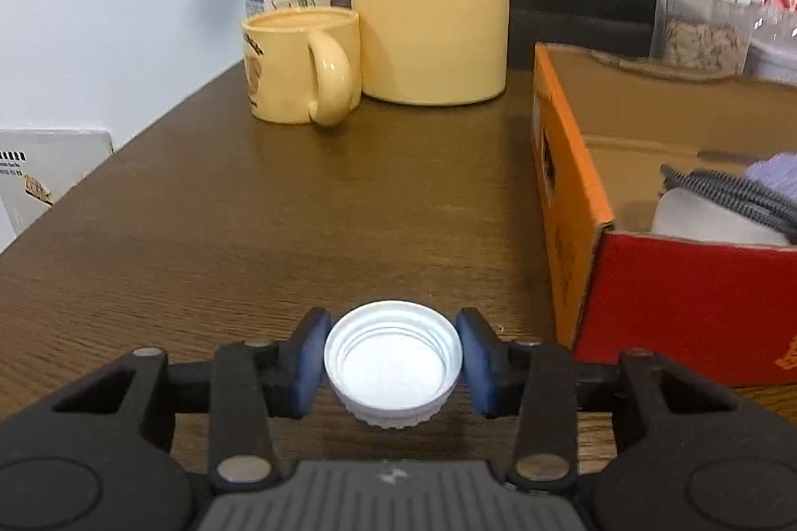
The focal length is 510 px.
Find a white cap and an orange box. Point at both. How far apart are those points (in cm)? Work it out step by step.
White cap: pixel (394, 364), depth ≈ 12.5 cm
Orange box: pixel (741, 306), depth ≈ 13.5 cm
Difference across the image ≈ 11.2 cm
Depth difference = 13.5 - 12.5 = 1.0 cm
Distance = √(difference across the image² + depth difference²) = √(11.2² + 1.0²) = 11.2 cm
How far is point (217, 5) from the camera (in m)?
0.659
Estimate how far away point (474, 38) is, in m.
0.401
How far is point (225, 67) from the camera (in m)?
0.705
